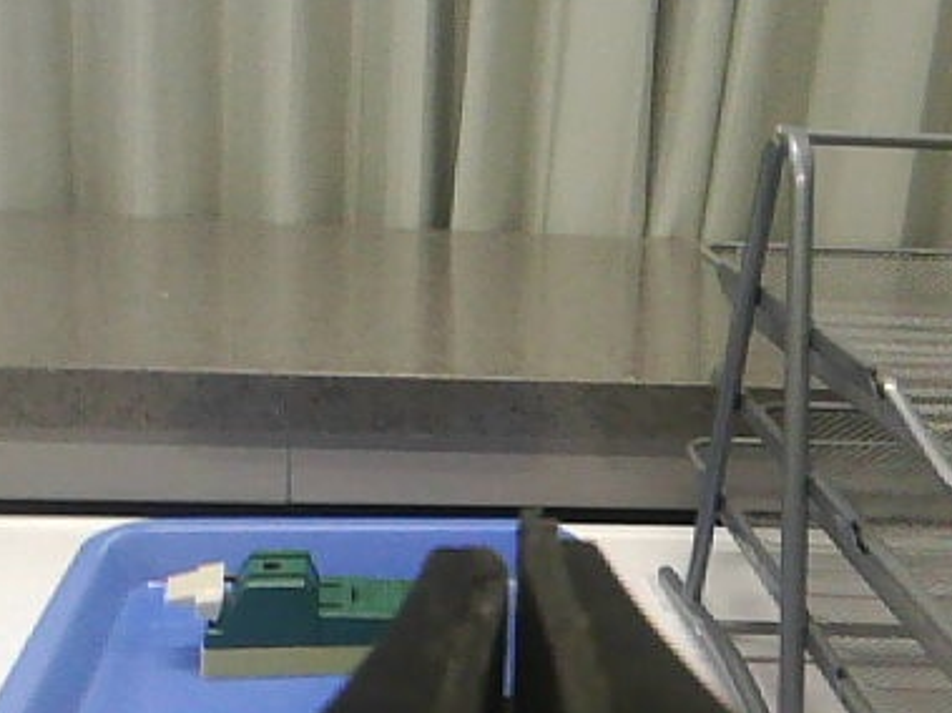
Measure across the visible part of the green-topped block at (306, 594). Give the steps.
Physical span ≈ 5.7 cm
Edges: (306, 551), (306, 674)
Span in pixels = 674 − 551 = 123 px
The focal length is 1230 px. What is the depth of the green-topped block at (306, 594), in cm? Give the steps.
Depth = focal length × physical span ÷ span in pixels = 1230 × 5.7 ÷ 123 = 57.0 cm
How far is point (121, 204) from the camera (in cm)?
130.7
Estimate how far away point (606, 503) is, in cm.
78.6
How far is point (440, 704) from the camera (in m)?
0.088
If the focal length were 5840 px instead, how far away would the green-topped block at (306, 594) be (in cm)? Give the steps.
Depth = focal length × physical span ÷ span in pixels = 5840 × 5.7 ÷ 123 = 270.6 cm
